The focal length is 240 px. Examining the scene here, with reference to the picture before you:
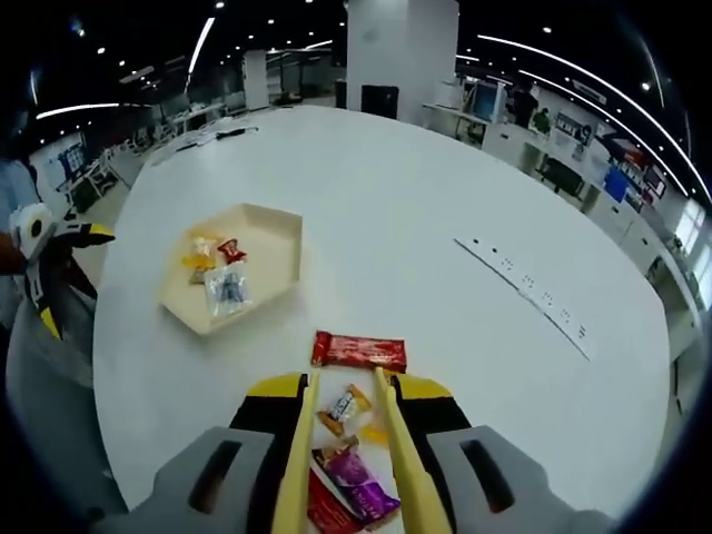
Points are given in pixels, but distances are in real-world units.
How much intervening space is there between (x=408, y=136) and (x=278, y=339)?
0.82m

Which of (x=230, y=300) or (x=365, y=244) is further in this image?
(x=365, y=244)

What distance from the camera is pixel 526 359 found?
19.7 centimetres

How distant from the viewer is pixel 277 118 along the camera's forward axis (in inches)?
40.77

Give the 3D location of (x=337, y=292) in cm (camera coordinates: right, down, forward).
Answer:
(-1.6, 2.2, 26.4)

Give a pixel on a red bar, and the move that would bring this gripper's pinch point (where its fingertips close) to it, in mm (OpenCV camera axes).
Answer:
(358,350), offset (-5, 15, 75)

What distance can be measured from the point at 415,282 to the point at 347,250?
9.8 cm

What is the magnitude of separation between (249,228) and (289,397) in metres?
0.31

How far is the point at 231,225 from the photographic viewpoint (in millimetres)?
332

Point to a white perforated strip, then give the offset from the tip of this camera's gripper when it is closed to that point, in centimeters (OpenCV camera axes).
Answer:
[531, 292], offset (24.3, -2.7, 13.4)

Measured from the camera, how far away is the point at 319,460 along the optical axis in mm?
136

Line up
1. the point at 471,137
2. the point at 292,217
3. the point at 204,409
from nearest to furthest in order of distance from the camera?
the point at 204,409
the point at 292,217
the point at 471,137

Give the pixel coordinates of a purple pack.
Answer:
(358, 492)

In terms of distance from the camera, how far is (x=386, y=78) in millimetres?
2005

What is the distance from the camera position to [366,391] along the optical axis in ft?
0.62

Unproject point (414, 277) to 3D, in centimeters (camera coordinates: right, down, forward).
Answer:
(7.7, 0.6, 28.0)

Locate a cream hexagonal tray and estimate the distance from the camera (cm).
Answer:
[287,239], 31.3 cm

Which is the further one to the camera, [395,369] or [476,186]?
[476,186]

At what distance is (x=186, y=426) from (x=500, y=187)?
73.7cm

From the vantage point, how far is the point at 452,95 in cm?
170.5

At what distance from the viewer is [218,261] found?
277mm

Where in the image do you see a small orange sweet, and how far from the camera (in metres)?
(344,407), 0.174 metres
